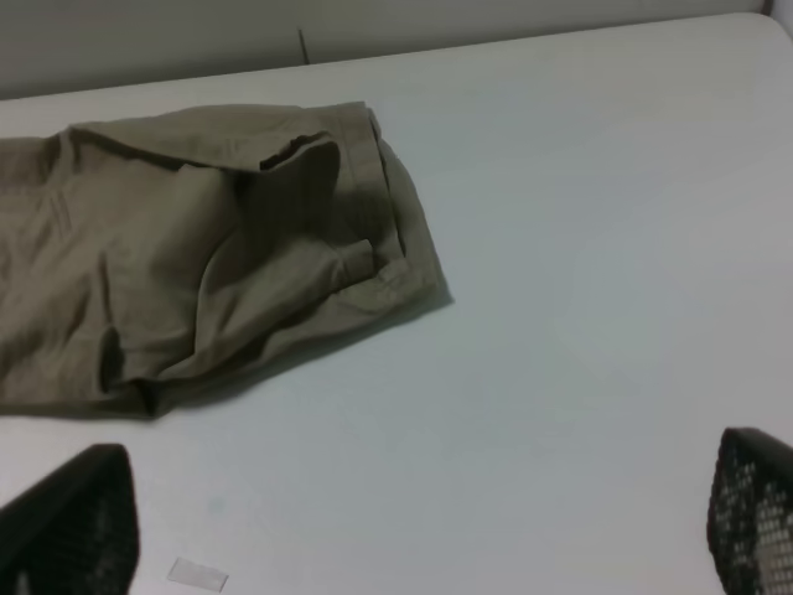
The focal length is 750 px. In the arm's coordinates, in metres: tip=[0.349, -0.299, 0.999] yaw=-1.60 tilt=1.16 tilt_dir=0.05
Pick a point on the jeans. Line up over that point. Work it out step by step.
Jeans: at (212, 260)
Spot straight below the gripper: below the picture
Gap right in the picture: about -0.149 m
Gap up in the picture: about 0.290 m
Picture right, in the arm's axes = (cos(yaw), sin(yaw)) = (cos(-1.60), sin(-1.60)) = (-0.029, -1.000)
Picture up, in the arm's axes = (-sin(yaw), cos(yaw)) = (1.000, -0.029)
Move = gap right * picture right + gap up * picture up = -0.149 * (-0.029, -1.000) + 0.290 * (1.000, -0.029) = (0.294, 0.141) m
Goal = tip + move = (0.349, -0.299) + (0.294, 0.141) = (0.643, -0.158) m
Length of the move = sqrt(0.294^2 + 0.141^2) = 0.326 m
Lined up already (within 0.02 m)? 0.326 >= 0.02, so no
